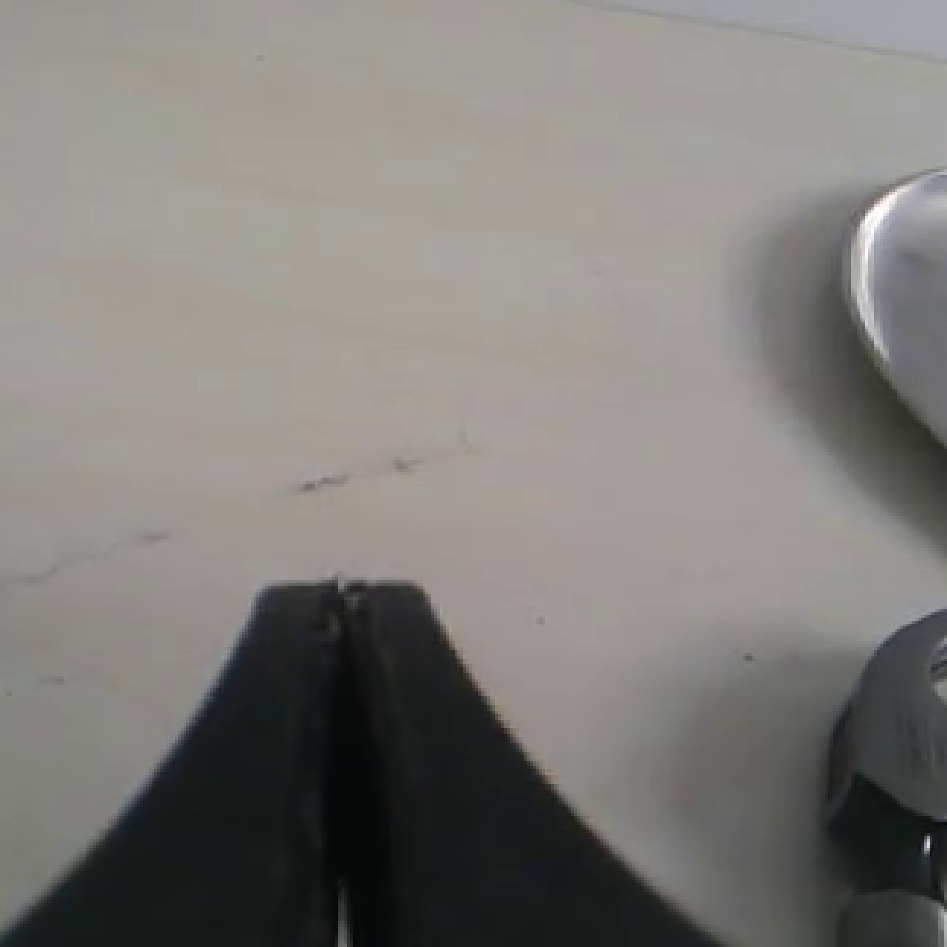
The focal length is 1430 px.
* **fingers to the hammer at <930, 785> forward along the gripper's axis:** 14.2 centimeters.
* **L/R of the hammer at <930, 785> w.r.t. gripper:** Right.
